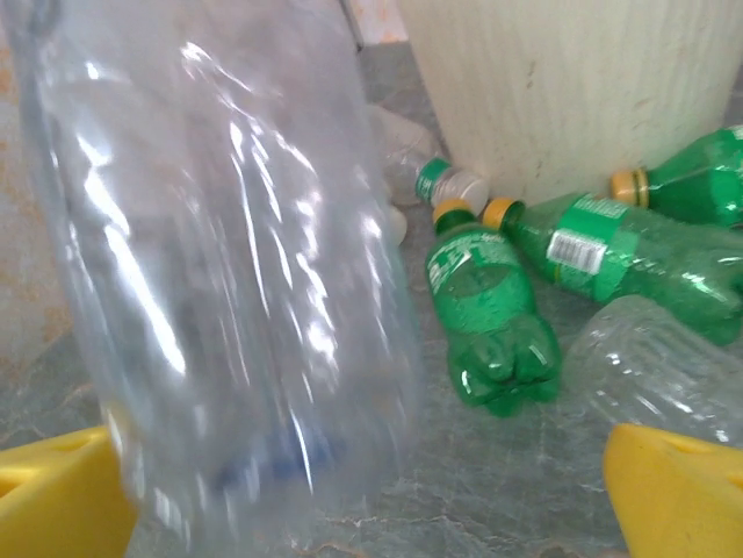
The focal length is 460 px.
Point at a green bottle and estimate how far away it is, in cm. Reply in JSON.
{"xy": [504, 359], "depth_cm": 23.0}
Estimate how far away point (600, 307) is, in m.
0.29
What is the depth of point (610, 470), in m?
0.09
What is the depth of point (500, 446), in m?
0.26
